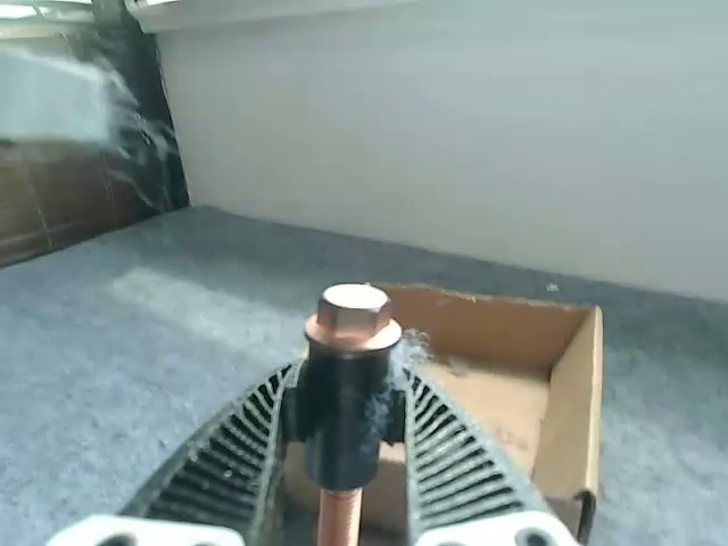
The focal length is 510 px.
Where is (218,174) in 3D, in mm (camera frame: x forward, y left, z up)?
(703, 217, 135)

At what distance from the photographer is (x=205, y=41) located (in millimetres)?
623

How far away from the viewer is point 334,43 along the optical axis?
519 millimetres

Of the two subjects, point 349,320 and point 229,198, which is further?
point 229,198

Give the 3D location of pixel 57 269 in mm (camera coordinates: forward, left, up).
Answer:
(574, 356, 5)

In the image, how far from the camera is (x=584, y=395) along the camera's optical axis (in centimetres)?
24.5

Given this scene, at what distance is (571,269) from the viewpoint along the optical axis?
46.2 cm

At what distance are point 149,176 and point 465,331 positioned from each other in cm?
58.3

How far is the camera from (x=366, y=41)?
49.7 cm

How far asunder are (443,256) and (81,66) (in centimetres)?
51.5

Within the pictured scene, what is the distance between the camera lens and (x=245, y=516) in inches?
3.10

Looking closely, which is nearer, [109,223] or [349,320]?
[349,320]

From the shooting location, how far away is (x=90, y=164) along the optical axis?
68.0 centimetres

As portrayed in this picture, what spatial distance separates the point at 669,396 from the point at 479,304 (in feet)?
0.405

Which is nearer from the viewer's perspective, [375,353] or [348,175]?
[375,353]

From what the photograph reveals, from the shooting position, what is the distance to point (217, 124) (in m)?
0.667

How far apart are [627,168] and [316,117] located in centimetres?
32.1

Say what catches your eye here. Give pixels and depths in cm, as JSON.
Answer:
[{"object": "black sleeve", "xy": [346, 421], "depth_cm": 11.2}]
